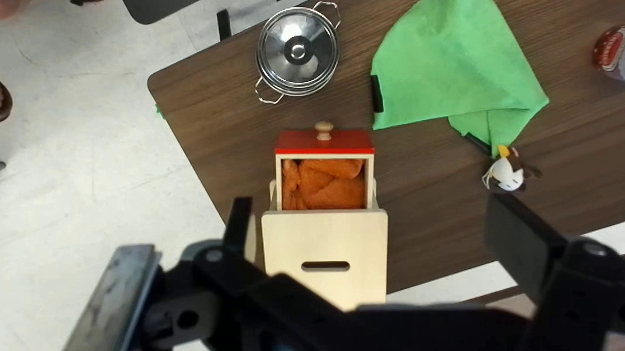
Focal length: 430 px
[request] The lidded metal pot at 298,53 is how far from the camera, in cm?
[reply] 52.0 centimeters
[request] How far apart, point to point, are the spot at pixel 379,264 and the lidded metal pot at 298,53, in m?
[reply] 0.273 meters
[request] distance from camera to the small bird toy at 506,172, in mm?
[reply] 529 millimeters
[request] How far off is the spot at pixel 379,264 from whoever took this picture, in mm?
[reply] 508 millimeters
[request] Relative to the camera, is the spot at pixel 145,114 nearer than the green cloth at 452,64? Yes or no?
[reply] No
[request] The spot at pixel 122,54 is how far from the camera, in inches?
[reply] 51.9 inches
